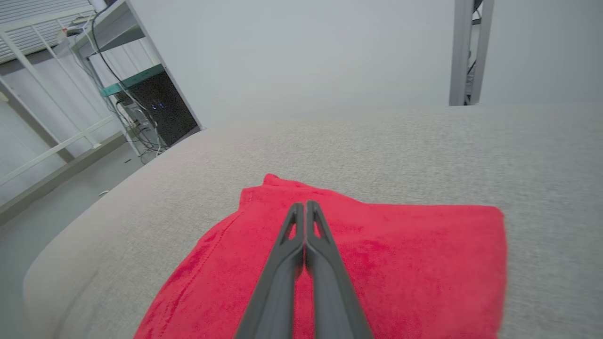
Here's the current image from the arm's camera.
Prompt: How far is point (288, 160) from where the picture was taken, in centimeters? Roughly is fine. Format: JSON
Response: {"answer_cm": 33}

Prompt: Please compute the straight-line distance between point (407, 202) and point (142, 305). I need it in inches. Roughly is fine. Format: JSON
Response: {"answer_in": 10}

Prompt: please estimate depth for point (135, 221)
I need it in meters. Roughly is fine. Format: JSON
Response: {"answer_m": 0.34}

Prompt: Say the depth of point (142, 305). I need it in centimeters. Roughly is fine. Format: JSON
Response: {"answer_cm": 21}

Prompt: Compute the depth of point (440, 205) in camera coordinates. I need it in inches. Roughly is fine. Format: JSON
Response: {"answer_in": 6}

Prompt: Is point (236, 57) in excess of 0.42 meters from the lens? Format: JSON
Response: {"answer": true}

